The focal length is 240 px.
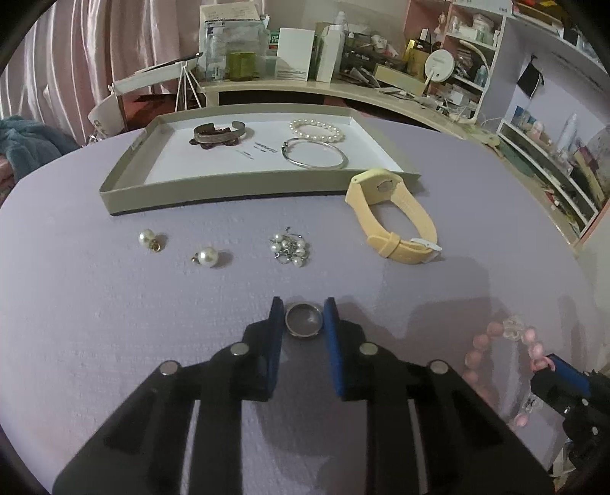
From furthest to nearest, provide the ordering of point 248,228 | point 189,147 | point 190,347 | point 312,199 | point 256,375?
1. point 189,147
2. point 312,199
3. point 248,228
4. point 190,347
5. point 256,375

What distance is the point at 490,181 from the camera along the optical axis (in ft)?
1.009

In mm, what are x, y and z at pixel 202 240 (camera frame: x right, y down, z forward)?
(-71, -6, 154)

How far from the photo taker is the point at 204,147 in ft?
0.769

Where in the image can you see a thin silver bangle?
(315,154)

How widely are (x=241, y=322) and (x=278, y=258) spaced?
0.049 meters

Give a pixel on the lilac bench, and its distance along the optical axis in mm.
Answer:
(114, 305), 112 mm

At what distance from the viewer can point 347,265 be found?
0.155 meters

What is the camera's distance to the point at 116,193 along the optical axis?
0.466 feet

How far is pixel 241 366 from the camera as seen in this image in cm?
7.2

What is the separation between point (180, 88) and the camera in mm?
431

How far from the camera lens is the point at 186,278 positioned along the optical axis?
133 mm

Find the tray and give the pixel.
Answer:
(229, 190)

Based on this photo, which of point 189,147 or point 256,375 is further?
point 189,147

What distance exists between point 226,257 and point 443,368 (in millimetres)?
136

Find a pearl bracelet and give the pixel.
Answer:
(317, 130)

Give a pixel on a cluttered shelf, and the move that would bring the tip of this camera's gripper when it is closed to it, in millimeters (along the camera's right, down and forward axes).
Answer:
(342, 86), offset (127, -577, 506)

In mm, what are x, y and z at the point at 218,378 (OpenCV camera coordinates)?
(-27, 41, 63)

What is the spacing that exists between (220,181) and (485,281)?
0.780 ft

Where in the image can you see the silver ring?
(304,320)

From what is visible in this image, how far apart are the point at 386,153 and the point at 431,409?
0.863ft

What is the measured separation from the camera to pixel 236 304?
128 millimetres

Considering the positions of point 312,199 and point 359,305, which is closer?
point 359,305
